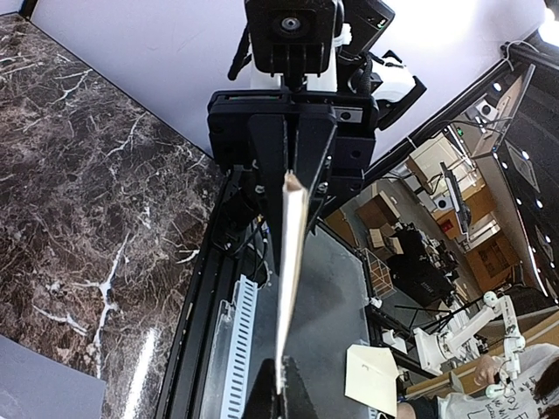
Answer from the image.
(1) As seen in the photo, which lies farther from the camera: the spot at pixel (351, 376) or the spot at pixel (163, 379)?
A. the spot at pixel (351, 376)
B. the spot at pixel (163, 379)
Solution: A
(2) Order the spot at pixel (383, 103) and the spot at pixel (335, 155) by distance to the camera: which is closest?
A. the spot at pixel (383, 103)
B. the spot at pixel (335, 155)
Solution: B
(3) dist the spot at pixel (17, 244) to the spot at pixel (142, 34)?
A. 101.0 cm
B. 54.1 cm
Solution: B
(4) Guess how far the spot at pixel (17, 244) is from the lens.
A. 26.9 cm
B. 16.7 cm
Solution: A
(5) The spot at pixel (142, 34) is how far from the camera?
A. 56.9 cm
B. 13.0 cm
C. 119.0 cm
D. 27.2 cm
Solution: A
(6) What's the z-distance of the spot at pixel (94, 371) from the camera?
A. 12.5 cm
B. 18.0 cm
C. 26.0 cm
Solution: C
